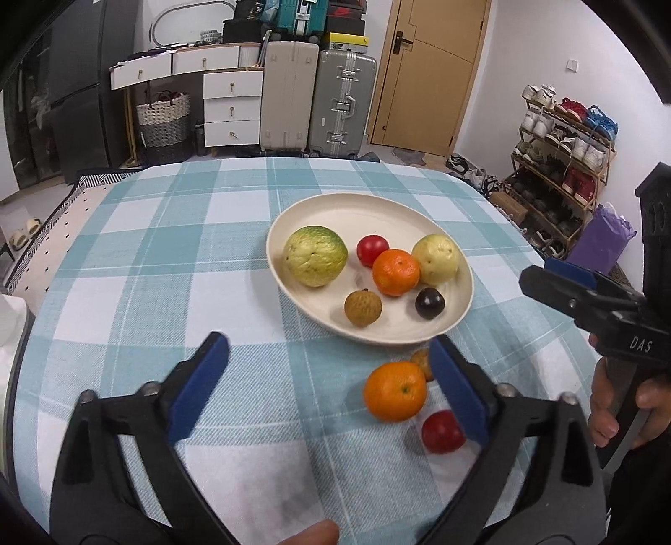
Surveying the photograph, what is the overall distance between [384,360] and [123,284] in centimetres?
27.3

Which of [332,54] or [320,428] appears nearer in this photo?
[320,428]

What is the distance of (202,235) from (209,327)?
0.13 m

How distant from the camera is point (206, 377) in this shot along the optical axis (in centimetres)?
7.8

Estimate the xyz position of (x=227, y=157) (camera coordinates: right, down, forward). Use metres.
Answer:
(-0.707, -0.740, 1.596)

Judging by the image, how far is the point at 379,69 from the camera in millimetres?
1652

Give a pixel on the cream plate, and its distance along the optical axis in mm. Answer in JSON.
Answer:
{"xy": [336, 210], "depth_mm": 330}

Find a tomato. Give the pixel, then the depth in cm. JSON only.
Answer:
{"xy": [440, 432], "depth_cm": 13.6}

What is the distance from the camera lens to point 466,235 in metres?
0.37

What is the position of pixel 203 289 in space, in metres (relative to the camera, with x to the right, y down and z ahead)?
(-0.121, 0.025, 0.228)

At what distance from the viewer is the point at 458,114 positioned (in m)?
2.00

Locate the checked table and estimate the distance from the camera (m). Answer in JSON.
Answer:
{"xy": [126, 260], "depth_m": 0.232}

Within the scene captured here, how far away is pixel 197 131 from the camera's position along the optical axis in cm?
143.1

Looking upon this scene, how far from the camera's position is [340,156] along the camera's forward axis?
162.9 centimetres

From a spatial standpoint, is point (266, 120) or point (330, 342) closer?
point (330, 342)

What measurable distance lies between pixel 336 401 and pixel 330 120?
5.365 ft

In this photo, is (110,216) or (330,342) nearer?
(330,342)

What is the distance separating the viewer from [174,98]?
1.23m

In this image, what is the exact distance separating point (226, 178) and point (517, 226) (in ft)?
5.83

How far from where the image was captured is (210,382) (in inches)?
3.19
